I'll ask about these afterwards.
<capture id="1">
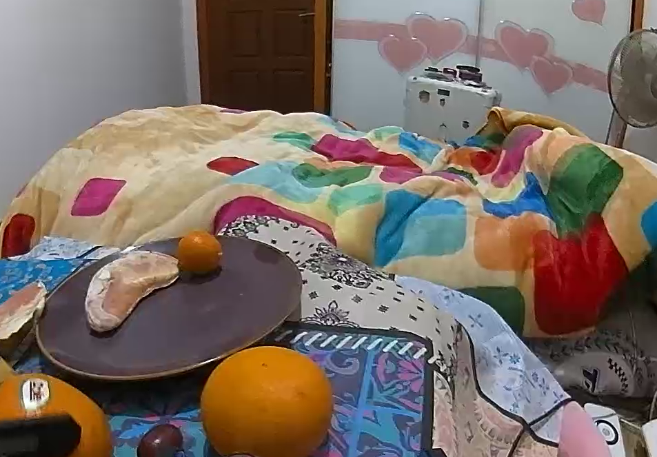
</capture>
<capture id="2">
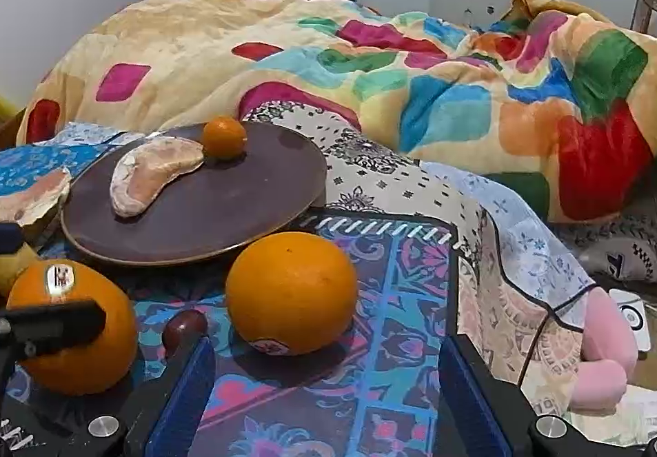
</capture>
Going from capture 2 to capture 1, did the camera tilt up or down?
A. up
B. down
A
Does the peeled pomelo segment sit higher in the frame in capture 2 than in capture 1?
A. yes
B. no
A
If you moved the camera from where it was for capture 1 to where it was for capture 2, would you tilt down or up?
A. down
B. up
A
